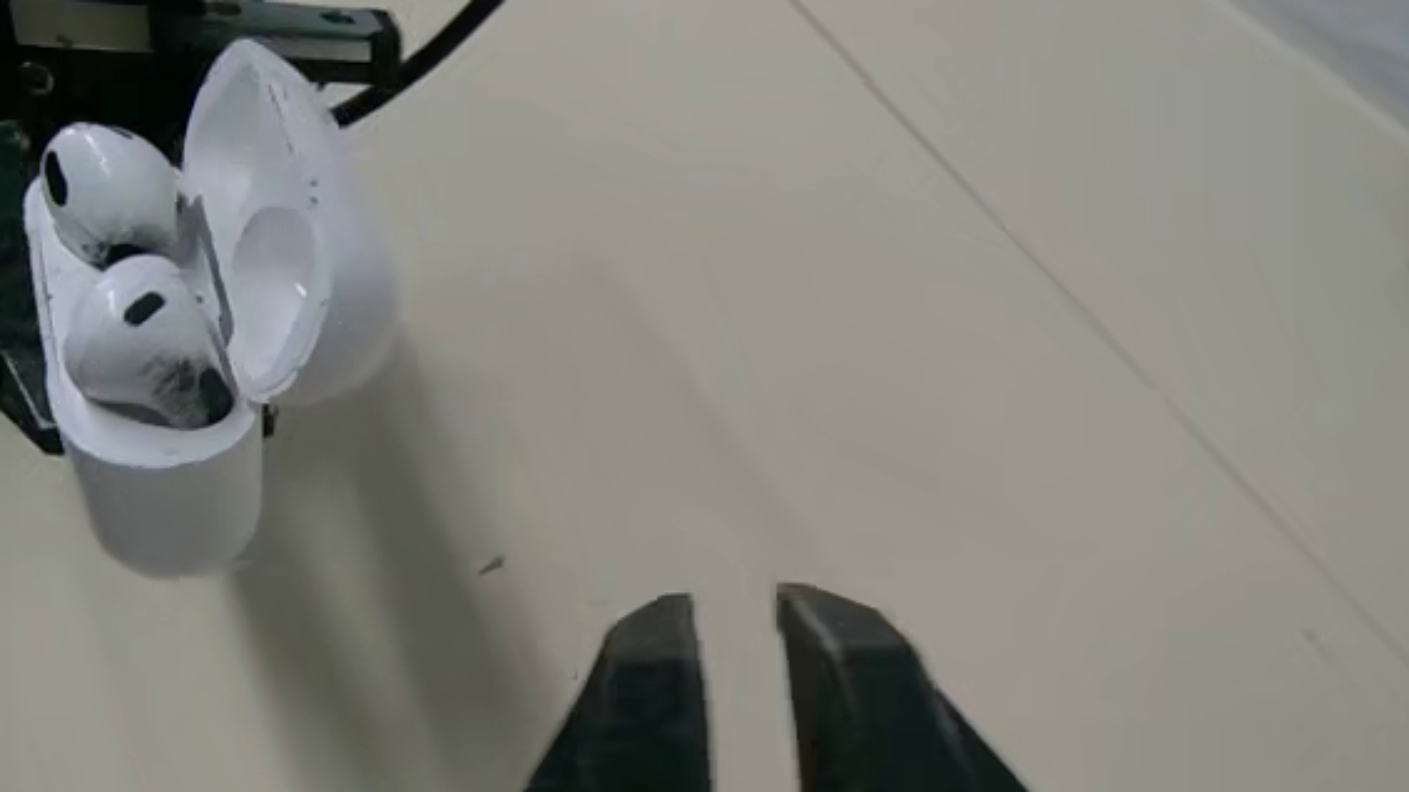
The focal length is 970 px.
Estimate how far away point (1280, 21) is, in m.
0.481
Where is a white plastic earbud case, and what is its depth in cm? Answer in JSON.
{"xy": [173, 496], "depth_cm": 10.6}
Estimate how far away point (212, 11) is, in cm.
16.2
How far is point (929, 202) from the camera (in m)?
0.376
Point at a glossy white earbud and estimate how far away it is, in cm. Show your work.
Pixel: (140, 347)
Opposite edges: (100, 283), (190, 430)
Size in pixels = sqrt((190 - 100)^2 + (430 - 283)^2) = 172 px
Actual size ≈ 1.8 cm
Depth = focal length * actual size / size in pixels = 970 * 1.8 / 172 = 10.2 cm
